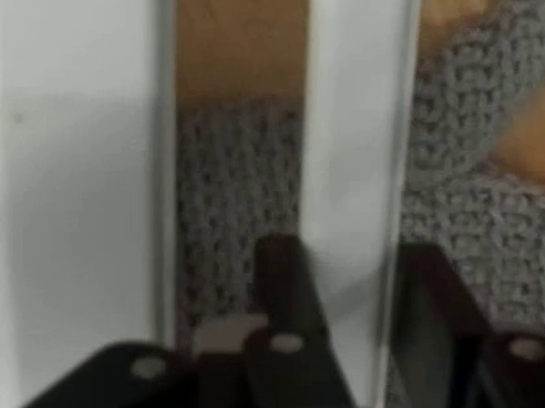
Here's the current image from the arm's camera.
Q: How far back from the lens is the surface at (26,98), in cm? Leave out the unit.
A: 13.5
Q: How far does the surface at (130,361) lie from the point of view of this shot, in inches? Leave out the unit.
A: 4.6
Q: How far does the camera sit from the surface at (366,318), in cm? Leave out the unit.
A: 16.3
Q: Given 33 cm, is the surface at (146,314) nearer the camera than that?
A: yes
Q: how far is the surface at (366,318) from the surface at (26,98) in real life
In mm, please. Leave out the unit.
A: 69
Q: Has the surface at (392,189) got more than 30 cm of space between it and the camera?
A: no
